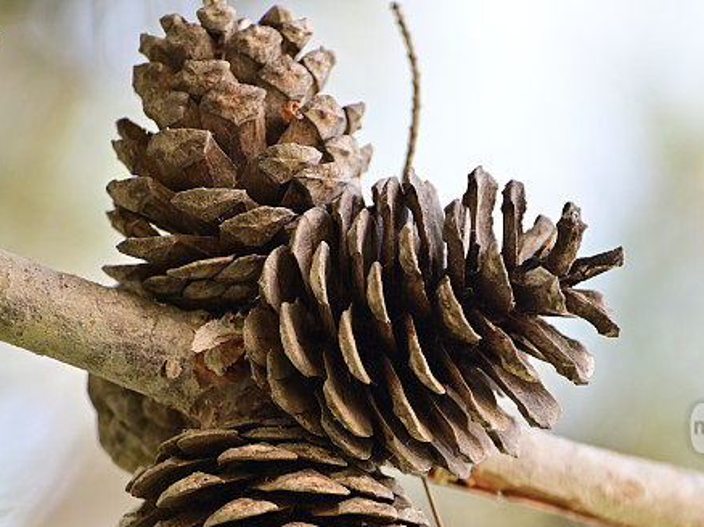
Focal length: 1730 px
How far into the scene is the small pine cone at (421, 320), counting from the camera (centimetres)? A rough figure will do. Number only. 25
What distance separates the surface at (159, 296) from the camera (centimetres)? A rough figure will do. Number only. 26
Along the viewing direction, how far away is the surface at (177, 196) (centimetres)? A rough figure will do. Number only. 25
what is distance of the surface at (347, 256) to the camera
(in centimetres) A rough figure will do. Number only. 24
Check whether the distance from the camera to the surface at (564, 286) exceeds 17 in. No
